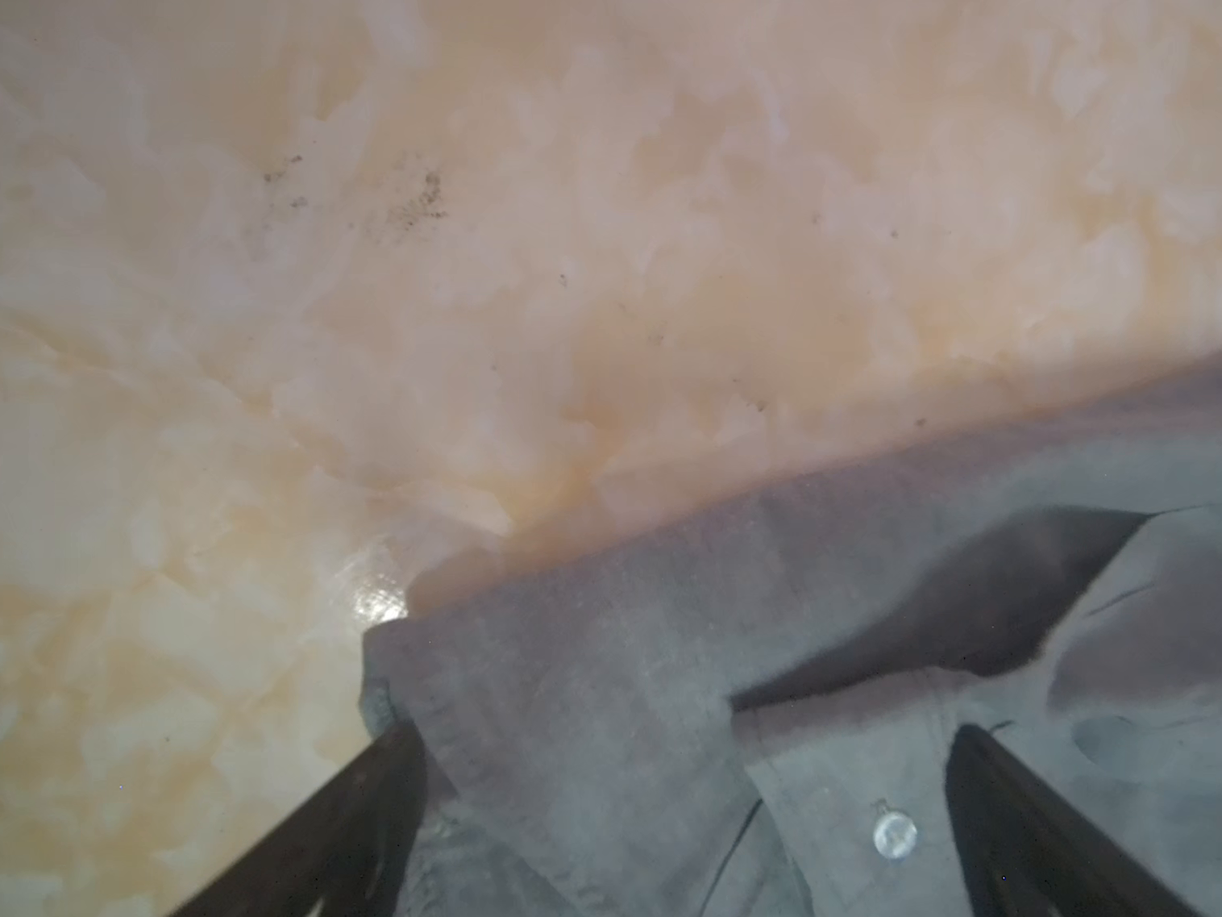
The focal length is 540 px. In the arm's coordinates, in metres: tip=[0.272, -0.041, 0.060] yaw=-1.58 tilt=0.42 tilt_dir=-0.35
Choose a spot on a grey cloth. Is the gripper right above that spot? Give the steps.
Grey cloth: pixel (1164, 577)
Spot straight below the gripper: (651, 663)
Offset right in the image ≈ 0.150 m
Offset up in the image ≈ 0.011 m
Image right, in the arm's axes = (cos(yaw), sin(yaw)) = (cos(-1.58), sin(-1.58)) = (-0.009, -1.000)
Image up, in the arm's axes = (-sin(yaw), cos(yaw)) = (1.000, -0.009)
Move = offset right × image right + offset up × image up = 0.150 × (-0.009, -1.000) + 0.011 × (1.000, -0.009) = (0.010, -0.150) m
Target = tip + move = (0.272, -0.041) + (0.010, -0.150) = (0.282, -0.191) m
Distance to move = √(0.010² + (-0.150)²) = 0.150 m
Lined up (within 0.02 m)? 0.150 ≥ 0.02, so no
